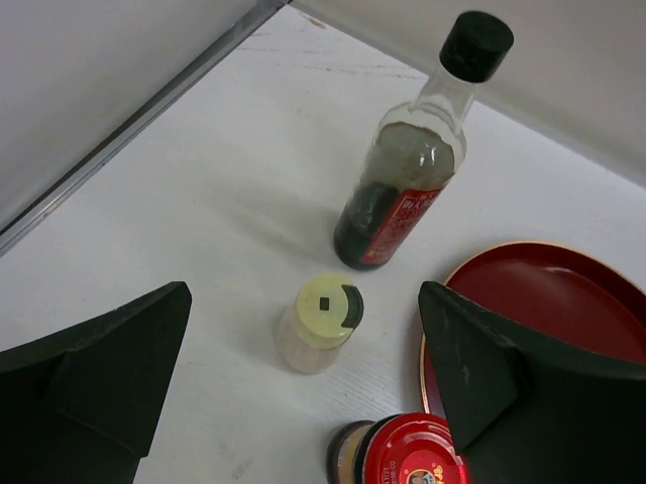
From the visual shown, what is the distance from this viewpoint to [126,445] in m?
0.10

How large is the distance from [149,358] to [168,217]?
0.997 ft

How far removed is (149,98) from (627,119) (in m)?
0.63

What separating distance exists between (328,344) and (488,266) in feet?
0.78

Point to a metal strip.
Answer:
(131,131)

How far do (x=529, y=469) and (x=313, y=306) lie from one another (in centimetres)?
19.5

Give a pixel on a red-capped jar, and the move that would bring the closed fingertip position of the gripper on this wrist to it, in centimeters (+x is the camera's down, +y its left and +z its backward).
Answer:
[409, 460], offset (9.7, -5.5, -5.9)

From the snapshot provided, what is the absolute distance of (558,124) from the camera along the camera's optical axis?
55.3cm

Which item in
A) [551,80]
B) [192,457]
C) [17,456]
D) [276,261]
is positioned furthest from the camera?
[551,80]

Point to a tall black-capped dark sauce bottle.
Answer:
[404,180]

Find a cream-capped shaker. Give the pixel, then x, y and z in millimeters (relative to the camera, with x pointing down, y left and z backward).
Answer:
(318, 324), at (51, -2, -262)

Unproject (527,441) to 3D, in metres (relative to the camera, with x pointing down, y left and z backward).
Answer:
(0.038, -0.041, -0.075)

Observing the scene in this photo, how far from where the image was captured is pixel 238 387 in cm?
33.6

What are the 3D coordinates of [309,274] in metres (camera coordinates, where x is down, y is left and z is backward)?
(0.027, 0.006, -0.393)

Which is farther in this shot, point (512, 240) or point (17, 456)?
point (512, 240)

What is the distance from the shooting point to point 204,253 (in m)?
0.39

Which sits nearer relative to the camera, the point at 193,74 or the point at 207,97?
the point at 207,97

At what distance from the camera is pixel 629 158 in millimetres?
541

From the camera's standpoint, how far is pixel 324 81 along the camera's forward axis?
517mm

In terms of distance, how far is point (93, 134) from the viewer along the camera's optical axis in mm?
466

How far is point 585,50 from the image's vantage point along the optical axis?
473mm
